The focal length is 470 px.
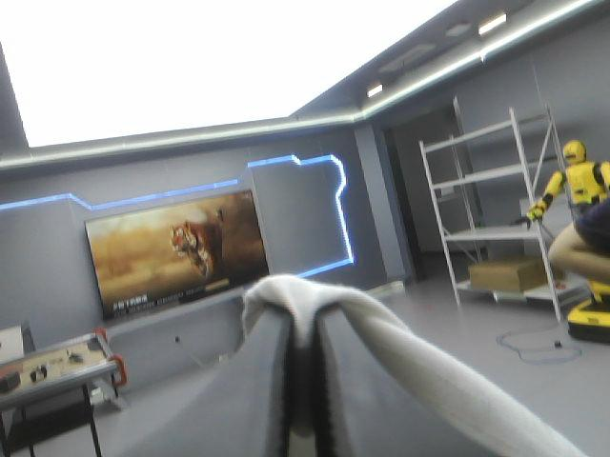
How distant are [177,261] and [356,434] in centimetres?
392.3

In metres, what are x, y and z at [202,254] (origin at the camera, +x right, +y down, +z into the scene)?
(-0.818, 0.413, 3.918)

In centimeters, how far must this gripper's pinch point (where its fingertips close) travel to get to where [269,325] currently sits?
2.4

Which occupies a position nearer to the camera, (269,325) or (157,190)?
(269,325)

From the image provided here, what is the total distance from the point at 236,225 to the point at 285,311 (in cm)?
402.2

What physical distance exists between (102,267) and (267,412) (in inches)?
152.48

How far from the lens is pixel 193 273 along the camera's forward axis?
12.701 ft

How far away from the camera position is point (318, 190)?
4637 mm

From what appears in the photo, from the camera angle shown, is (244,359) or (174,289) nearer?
(244,359)

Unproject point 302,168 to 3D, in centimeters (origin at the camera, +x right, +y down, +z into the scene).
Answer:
(1.5, -36.3, 458.4)

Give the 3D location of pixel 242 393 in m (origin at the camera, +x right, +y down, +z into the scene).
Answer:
(-0.009, 0.030, 0.075)

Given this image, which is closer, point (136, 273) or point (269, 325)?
point (269, 325)

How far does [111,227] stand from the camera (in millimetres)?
3663

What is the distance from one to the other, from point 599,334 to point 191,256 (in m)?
3.007

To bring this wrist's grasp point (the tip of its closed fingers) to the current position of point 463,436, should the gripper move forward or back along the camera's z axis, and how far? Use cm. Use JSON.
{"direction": "back", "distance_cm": 5.7}

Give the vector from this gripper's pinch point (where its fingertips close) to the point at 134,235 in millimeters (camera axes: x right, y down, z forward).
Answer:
(-1308, 209, 3600)

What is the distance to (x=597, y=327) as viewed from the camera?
3.179 m

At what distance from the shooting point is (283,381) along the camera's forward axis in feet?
0.276

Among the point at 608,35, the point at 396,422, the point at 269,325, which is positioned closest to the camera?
the point at 396,422

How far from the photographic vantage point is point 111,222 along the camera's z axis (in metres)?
3.668

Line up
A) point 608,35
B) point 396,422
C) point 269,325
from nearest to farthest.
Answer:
point 396,422, point 269,325, point 608,35

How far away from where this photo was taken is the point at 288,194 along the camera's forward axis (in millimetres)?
4479

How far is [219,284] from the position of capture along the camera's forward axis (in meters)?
3.967

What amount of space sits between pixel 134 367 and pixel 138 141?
183.1 centimetres

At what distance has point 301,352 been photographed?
0.100 meters

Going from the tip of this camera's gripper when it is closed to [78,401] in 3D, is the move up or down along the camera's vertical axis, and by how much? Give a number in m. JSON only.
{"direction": "down", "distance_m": 0.885}

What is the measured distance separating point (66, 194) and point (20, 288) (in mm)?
744
